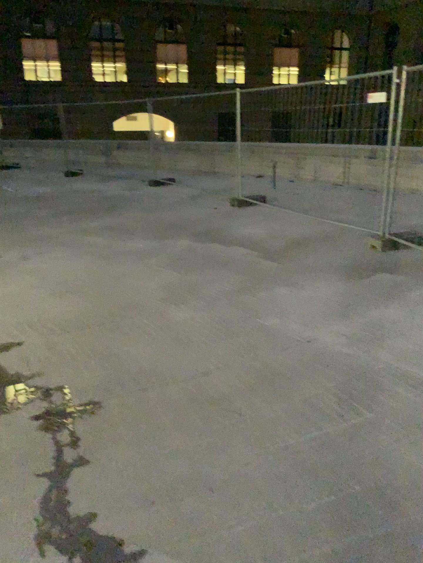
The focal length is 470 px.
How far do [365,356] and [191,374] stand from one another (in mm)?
1155

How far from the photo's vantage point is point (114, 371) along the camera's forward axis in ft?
9.56

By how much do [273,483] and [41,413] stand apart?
128 centimetres

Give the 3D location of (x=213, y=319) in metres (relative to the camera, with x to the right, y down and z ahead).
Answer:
(0.02, 0.34, 3.69)

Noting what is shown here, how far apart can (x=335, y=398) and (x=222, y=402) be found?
2.05 feet

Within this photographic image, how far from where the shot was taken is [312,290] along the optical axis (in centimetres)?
432

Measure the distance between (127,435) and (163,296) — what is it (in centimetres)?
194

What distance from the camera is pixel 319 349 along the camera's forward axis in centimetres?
318

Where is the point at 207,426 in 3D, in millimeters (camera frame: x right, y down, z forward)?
(-18, 766, 2365)

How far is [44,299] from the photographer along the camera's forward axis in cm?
417

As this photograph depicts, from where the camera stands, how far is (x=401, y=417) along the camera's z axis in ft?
7.93

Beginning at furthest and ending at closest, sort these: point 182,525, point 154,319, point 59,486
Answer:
point 154,319
point 59,486
point 182,525

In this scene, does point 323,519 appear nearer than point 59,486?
Yes

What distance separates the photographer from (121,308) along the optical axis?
3.92m

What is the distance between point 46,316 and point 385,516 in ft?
9.44

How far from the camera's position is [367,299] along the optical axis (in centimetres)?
407

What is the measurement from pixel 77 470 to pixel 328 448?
45.2 inches

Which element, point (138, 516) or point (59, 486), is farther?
point (59, 486)

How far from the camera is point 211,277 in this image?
4.68m

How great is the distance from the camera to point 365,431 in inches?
91.2

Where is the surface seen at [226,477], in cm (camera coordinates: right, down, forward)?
(7, 87, 202)

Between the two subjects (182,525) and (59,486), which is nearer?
(182,525)

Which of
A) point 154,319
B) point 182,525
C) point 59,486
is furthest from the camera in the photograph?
point 154,319
